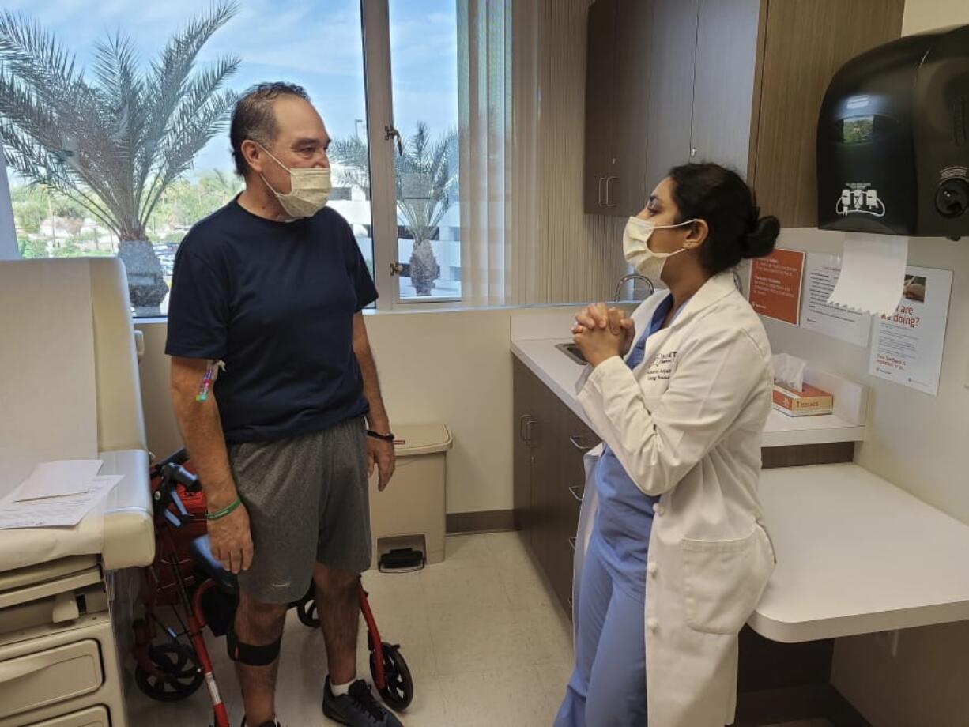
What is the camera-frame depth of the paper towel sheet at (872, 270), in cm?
149.6
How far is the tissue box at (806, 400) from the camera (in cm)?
183.3
